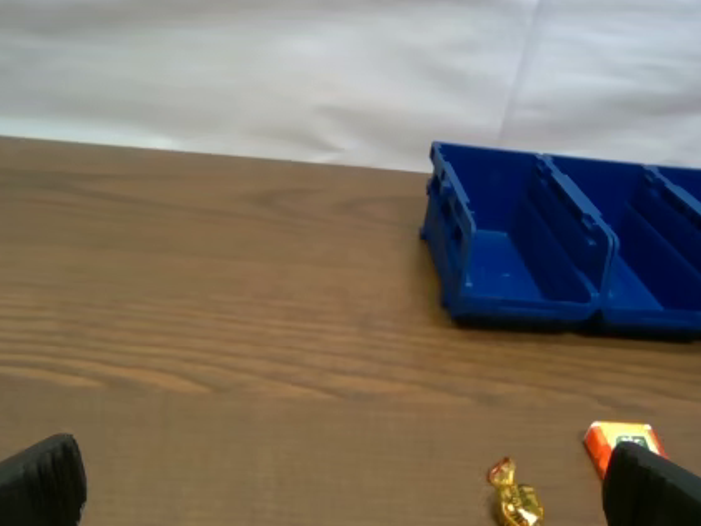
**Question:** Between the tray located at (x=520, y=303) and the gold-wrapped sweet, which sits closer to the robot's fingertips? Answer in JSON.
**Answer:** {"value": "gold-wrapped sweet"}

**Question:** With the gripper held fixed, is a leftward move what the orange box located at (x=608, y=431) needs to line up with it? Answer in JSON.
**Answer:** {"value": true}

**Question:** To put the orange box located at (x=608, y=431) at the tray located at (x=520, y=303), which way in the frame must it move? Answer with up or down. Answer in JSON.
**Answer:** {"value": "up"}

